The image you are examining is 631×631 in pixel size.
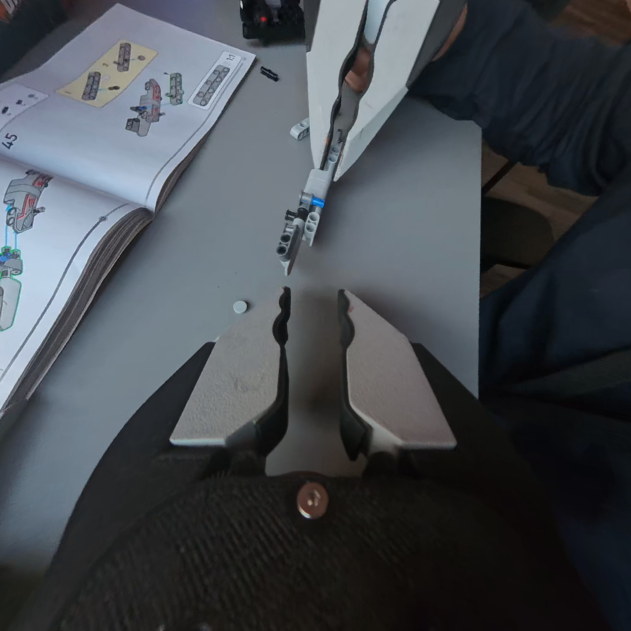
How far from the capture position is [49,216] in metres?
0.135

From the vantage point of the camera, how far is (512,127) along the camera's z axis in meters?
0.270

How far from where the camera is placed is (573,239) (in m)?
0.204

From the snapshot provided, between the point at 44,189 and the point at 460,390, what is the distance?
0.216m

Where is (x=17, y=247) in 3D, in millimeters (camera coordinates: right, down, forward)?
(-147, -33, 130)

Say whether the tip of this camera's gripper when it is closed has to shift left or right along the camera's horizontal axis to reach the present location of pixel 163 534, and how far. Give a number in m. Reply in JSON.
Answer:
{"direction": "left", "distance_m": 0.026}

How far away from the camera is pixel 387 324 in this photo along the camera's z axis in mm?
103

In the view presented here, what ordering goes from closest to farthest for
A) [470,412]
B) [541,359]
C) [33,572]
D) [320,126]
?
[470,412] < [33,572] < [320,126] < [541,359]

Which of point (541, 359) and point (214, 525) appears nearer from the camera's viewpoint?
point (214, 525)

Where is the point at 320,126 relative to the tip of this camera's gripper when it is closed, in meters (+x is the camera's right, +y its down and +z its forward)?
(0.003, -0.104, 0.014)

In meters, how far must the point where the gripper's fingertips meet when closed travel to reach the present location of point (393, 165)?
0.157

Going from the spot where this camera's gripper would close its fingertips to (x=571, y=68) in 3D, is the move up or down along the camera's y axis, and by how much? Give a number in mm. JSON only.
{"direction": "up", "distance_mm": 208}

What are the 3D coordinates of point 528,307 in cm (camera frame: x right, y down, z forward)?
(17.5, -0.7, 21.8)

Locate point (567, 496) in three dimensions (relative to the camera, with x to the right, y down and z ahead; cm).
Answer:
(14.1, 10.1, 14.8)

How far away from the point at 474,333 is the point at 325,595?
18.9 centimetres

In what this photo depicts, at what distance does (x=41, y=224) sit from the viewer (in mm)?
133

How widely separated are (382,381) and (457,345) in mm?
130

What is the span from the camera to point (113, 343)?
0.142 m

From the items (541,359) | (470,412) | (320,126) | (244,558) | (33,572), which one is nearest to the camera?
(244,558)

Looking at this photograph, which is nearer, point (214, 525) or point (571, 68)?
point (214, 525)

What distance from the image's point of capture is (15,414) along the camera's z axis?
0.121 m

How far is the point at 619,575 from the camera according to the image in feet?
0.420

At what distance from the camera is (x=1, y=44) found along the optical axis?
0.181 meters

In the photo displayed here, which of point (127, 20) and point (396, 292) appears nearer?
point (396, 292)

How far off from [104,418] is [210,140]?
0.659ft

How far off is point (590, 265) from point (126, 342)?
0.301 metres

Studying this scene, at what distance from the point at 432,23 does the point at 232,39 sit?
0.202m
